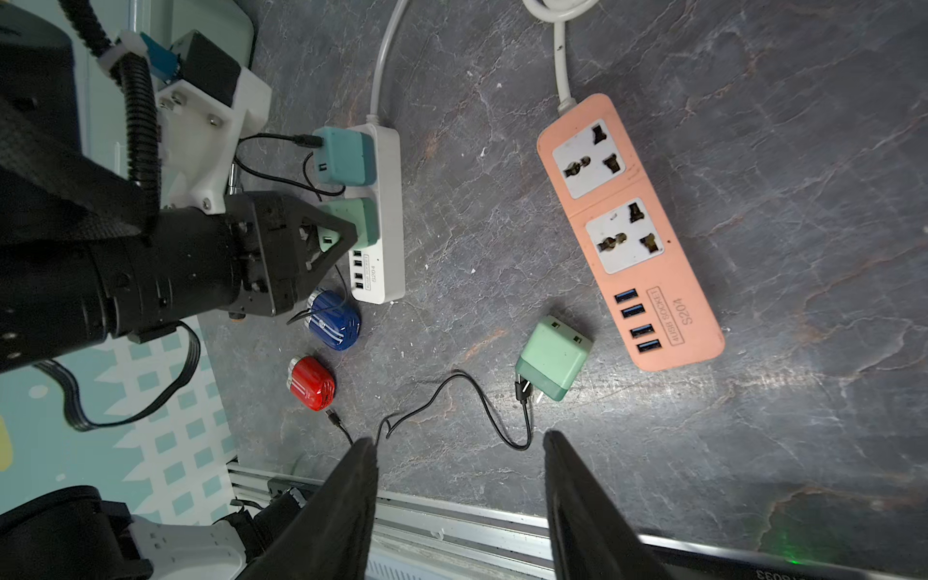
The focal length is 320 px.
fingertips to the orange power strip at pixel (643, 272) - right 0.111 meters / up 0.005 meters / forward 0.116 meters
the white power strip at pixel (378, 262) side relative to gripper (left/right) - left
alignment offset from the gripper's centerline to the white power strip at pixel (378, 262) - left 0.081 meters / down 0.043 meters
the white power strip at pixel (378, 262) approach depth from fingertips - 0.237 meters
